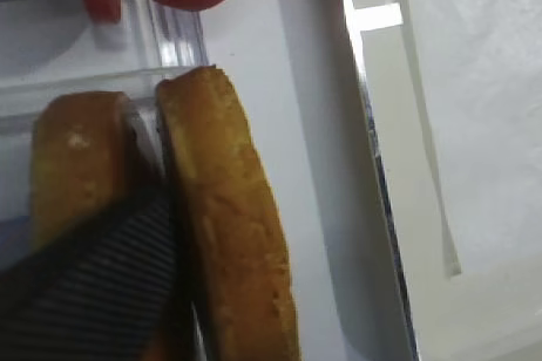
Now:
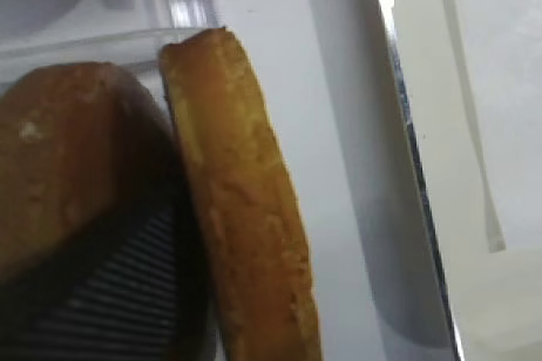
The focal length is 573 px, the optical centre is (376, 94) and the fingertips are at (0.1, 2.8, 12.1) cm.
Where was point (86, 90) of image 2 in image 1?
[112, 111]
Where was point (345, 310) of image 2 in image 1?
[313, 332]
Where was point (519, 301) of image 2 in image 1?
[474, 322]
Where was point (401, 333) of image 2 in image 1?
[365, 355]
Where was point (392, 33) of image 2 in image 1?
[362, 74]
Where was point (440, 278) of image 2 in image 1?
[404, 298]
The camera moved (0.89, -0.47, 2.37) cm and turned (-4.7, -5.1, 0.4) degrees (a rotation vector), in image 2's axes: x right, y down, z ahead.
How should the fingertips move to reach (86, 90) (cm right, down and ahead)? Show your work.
Same point in image 1: (112, 111)
Lens distortion: small
Without the rotation = (112, 111) rotated by (4.7, 5.1, -0.4) degrees = (171, 66)
Disparity in x = 171 − 86 = 85 px
Pixels from centre = 171 − 376 = -205 px
Depth = (focal length × move right − pixels from centre × move ahead) ÷ disparity = (573 × 0.89 − (-205) × 2.37) ÷ 85 = (509.97 − (-485.85)) ÷ 85 = 995.82 ÷ 85 = 11.7 cm
Right of the camera = (x − centre x) × depth ÷ focal length = (86 − 376) × 11.7 ÷ 573 = -5.9 cm
Down from the camera = (y − centre y) × depth ÷ focal length = (90 − 94) × 11.7 ÷ 573 = -0.1 cm
Offset = (right, down, depth) − fingertips = (-5.9, -0.1, 11.7) − (0.1, 2.8, 12.1) = (-6.0, -2.9, -0.4) cm
Would closing now pinch that exact spot? no
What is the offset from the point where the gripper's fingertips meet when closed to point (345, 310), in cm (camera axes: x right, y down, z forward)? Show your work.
Same point in image 1: (313, 332)
Lens distortion: small
Without the rotation = (313, 332) rotated by (4.7, 5.1, -0.4) degrees = (367, 278)
Disparity in y = 278 − 310 = -32 px
Pixels from centre = 278 − 94 = 184 px
Depth = (focal length × move down − pixels from centre × move ahead) ÷ disparity = (573 × (-0.47) − 184 × 2.37) ÷ (-32) = (-269.31 − 436.08) ÷ (-32) = -705.39 ÷ (-32) = 22.0 cm
Right of the camera = (x − centre x) × depth ÷ focal length = (345 − 376) × 22.0 ÷ 573 = -1.2 cm
Down from the camera = (y − centre y) × depth ÷ focal length = (310 − 94) × 22.0 ÷ 573 = 8.3 cm
Offset = (right, down, depth) − fingertips = (-1.2, 8.3, 22.0) − (0.1, 2.8, 12.1) = (-1.3, 5.5, 9.9) cm
Would closing now pinch that exact spot? no
